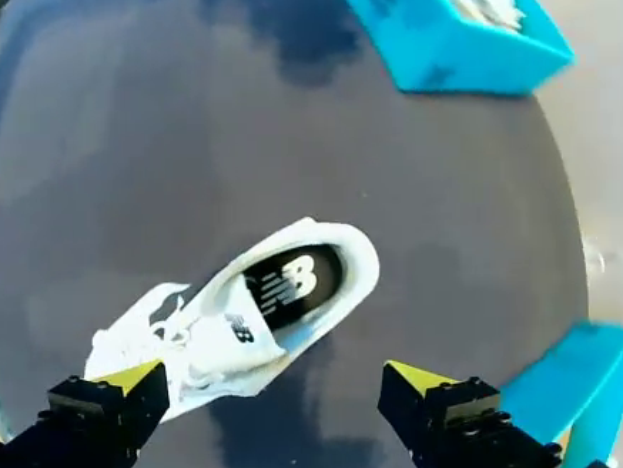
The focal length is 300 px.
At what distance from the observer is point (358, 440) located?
27.7 centimetres

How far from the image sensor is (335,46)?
1.078 ft

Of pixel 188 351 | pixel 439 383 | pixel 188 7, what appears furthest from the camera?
pixel 188 7

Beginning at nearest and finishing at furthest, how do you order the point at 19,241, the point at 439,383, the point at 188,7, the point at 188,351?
the point at 439,383 → the point at 188,351 → the point at 19,241 → the point at 188,7

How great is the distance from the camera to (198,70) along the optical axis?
0.293 meters

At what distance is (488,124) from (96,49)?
55.6cm

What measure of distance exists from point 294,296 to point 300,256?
0.111 ft

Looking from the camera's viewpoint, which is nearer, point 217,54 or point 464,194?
point 217,54

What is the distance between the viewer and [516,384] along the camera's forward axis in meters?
0.308

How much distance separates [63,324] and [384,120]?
42.9cm

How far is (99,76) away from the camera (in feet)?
0.887

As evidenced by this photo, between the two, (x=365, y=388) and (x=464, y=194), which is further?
(x=464, y=194)

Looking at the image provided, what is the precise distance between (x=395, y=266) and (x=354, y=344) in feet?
0.299

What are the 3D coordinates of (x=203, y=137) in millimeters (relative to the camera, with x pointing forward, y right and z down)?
(285, -109, -101)

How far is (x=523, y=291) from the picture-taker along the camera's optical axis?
0.340m

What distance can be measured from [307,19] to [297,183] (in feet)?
0.790

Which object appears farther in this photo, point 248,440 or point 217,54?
point 217,54

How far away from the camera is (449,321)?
1.021 feet

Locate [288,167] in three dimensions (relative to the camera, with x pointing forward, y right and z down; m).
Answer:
(0.297, -0.022, -0.067)

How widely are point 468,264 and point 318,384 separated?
0.720 feet

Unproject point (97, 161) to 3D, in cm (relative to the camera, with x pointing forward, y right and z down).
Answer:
(26.1, -22.9, -8.5)

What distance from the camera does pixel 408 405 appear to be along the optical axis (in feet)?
0.263

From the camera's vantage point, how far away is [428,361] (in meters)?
0.301
